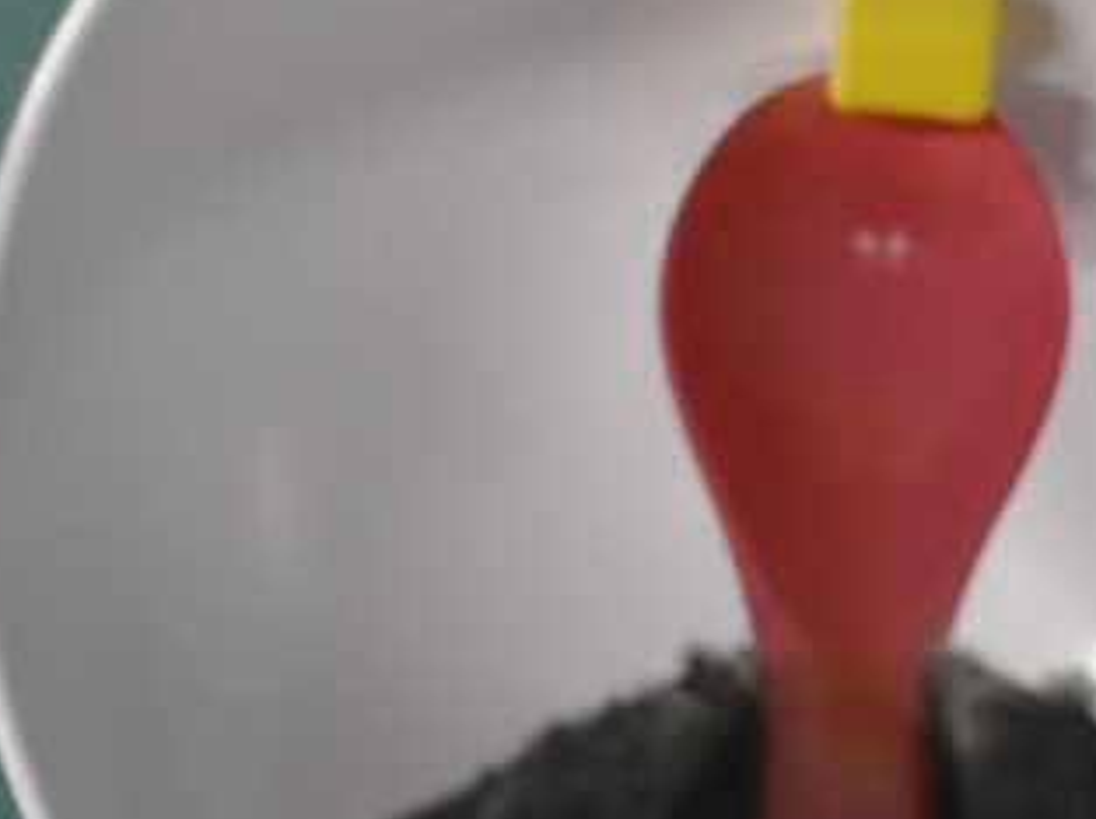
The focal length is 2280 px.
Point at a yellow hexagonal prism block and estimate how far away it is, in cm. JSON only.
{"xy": [919, 29], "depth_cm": 19.4}
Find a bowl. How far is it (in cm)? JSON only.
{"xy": [302, 456], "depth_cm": 23.1}
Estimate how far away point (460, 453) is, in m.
0.241
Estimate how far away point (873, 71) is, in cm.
19.4
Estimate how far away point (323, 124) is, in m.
0.219
